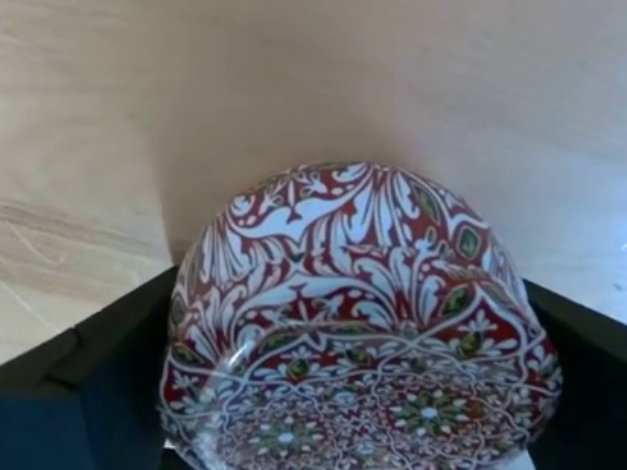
**Question:** Does the round red-and-white patterned tin at <355, 315> lie closer than 0.019 m to the tips of the claw? Answer yes or no.
**Answer:** no

